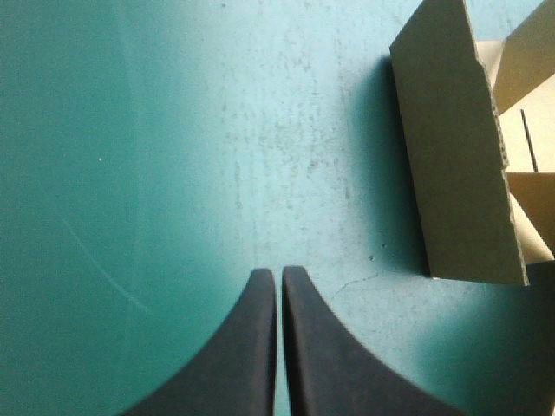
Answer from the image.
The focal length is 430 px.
point (317,285) distance to camera:
11.7 inches
sensor-to-point (413,256) distance:
12.3 inches
straight-line distance point (413,256) to point (203,118):
7.1 inches
Distance (point (370,267), point (169,91)):
7.5 inches
depth reading for point (12,283):
10.7 inches
range to point (370,267):
12.0 inches
nearer item, point (462,94) vs point (203,118):
Point (462,94)
point (169,91) camera distance:
12.1 inches
